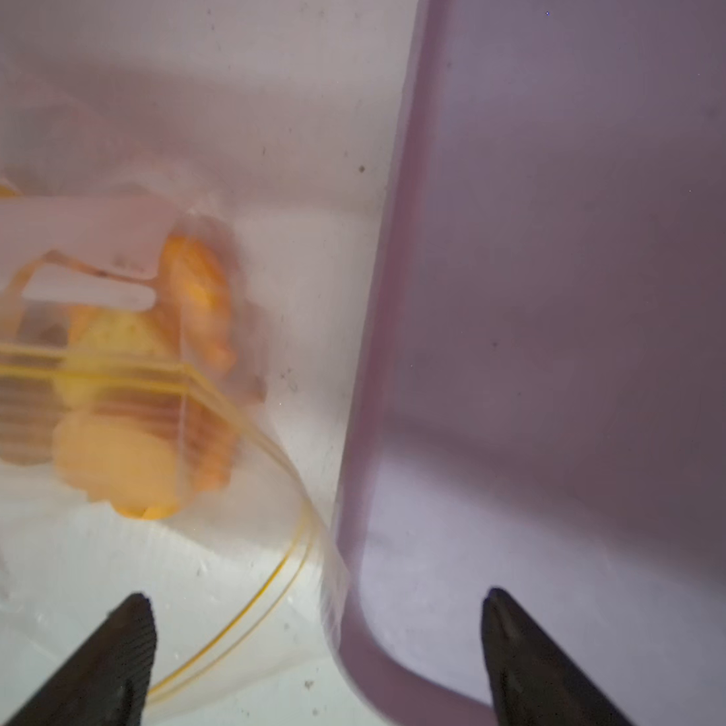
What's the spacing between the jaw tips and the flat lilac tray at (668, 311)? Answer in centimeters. 11.2
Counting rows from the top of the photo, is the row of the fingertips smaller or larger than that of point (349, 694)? smaller
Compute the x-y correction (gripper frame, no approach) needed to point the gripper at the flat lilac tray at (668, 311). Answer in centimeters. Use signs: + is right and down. 8.9, -4.7
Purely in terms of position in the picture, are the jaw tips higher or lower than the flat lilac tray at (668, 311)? lower
